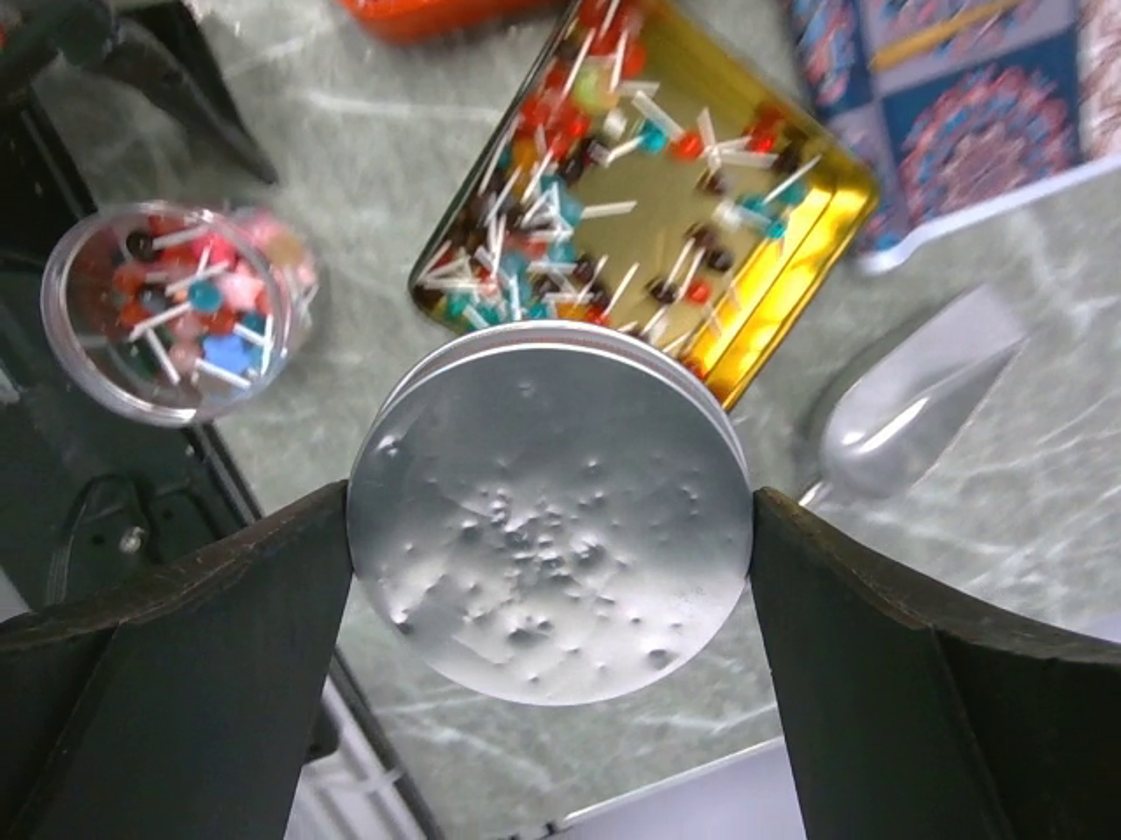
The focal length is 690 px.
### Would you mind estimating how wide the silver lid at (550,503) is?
3.1 inches.

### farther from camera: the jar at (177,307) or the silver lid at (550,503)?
The jar.

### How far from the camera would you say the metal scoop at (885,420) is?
16.3 inches.

